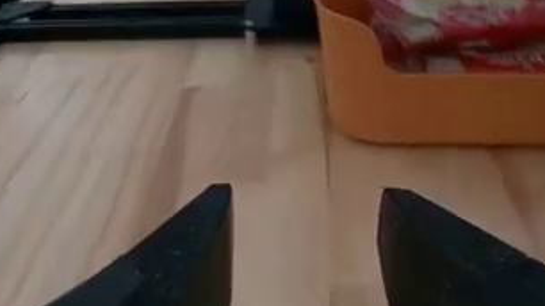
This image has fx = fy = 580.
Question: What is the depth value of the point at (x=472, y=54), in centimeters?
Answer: 44.9 cm

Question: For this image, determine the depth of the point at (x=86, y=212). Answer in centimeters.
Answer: 43.2 cm

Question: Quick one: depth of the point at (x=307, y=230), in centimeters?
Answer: 40.4 cm

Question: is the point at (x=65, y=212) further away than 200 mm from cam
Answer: Yes

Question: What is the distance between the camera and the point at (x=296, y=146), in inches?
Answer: 19.2 in

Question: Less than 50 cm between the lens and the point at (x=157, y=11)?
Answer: No

